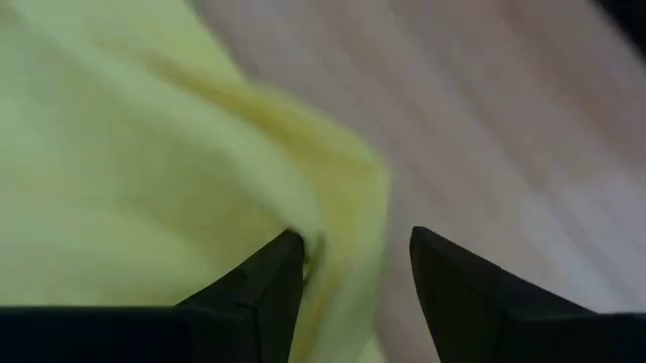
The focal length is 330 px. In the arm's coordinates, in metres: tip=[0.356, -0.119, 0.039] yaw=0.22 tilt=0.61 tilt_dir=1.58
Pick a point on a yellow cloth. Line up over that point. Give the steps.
Yellow cloth: pixel (169, 161)
Spot straight below the gripper: (334, 245)
Error right in the image ≈ -0.073 m
Error up in the image ≈ 0.033 m
Image right, in the arm's axes = (cos(yaw), sin(yaw)) = (cos(0.22), sin(0.22)) = (0.976, 0.218)
Image up, in the arm's axes = (-sin(yaw), cos(yaw)) = (-0.218, 0.976)
Move = error right · image right + error up · image up = -0.073 · (0.976, 0.218) + 0.033 · (-0.218, 0.976) = (-0.078, 0.016) m
Target = tip + move = (0.356, -0.119) + (-0.078, 0.016) = (0.278, -0.103) m
Length of the move = √((-0.078)² + 0.016²) = 0.080 m
Already lined up (within 0.02 m)? 0.080 ≥ 0.02, so no
